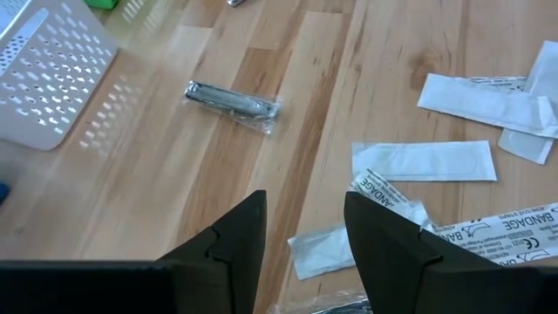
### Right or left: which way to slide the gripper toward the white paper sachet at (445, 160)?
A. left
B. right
B. right

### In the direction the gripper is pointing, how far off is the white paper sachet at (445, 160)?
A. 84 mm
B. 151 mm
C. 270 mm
A. 84 mm

